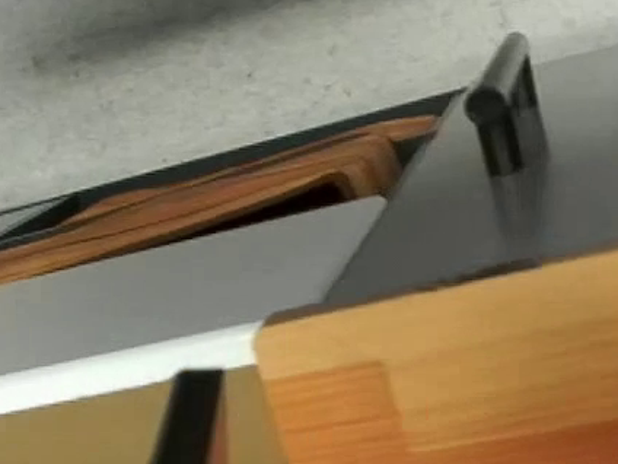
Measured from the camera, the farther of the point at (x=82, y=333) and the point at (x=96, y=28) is the point at (x=96, y=28).
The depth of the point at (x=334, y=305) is 30.3 cm.
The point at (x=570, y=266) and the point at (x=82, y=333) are 17.9 cm apart.
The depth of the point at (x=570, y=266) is 27.6 cm.
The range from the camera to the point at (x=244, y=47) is 89.1 cm.
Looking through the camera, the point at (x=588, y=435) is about 28.6 cm away.
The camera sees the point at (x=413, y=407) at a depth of 29.8 cm.
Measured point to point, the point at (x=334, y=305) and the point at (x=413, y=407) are 3.6 cm apart.
